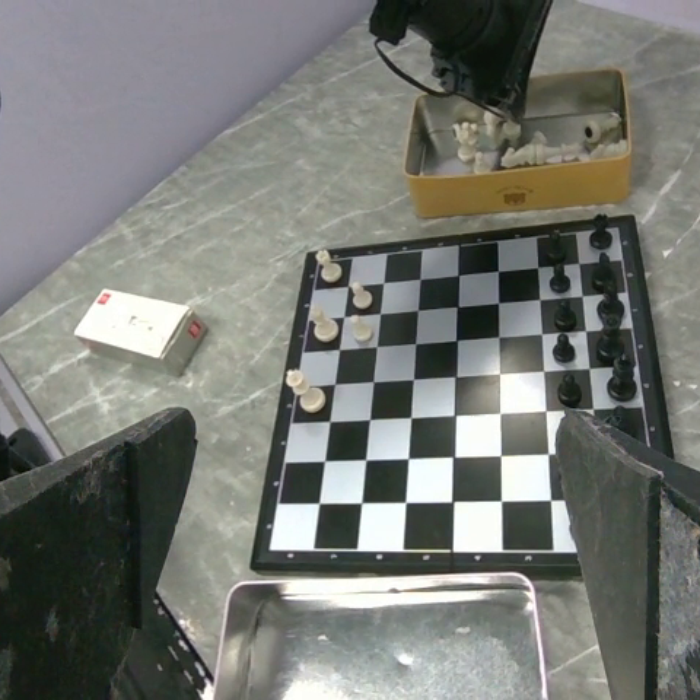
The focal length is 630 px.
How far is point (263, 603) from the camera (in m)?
0.423
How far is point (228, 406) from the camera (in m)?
0.531
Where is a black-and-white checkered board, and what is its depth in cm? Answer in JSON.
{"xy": [414, 487], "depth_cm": 43.5}
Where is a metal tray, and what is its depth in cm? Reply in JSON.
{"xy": [426, 638], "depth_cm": 39.6}
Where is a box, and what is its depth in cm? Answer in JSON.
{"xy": [134, 328], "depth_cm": 56.0}
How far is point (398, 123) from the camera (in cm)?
66.6
